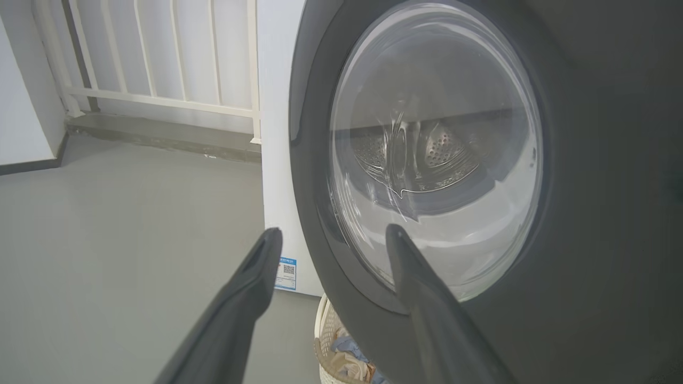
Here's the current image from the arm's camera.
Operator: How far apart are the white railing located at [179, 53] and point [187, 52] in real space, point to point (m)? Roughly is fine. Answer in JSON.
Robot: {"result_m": 0.04}
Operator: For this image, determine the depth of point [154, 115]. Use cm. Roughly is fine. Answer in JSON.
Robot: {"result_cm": 138}
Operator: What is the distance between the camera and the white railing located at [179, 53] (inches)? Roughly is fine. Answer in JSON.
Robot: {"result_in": 46}
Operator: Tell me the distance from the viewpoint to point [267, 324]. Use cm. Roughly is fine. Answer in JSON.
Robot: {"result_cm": 60}
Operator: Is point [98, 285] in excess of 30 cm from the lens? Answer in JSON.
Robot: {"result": true}
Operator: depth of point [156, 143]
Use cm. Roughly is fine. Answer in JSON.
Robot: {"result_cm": 132}
